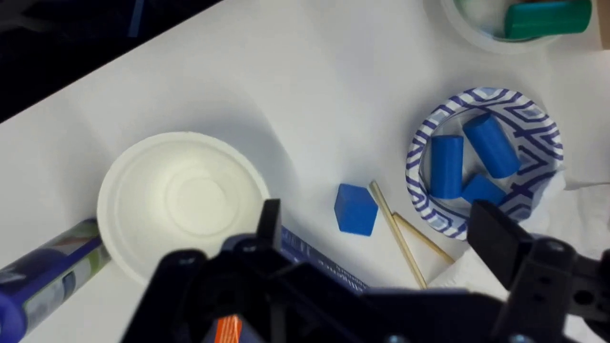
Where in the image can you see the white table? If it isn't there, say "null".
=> column 314, row 85
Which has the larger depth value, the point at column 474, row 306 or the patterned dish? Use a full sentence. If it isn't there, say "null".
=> Comparing the patterned dish and the point at column 474, row 306, the more distant object is the patterned dish.
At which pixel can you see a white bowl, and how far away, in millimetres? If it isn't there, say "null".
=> column 137, row 186, 336 mm
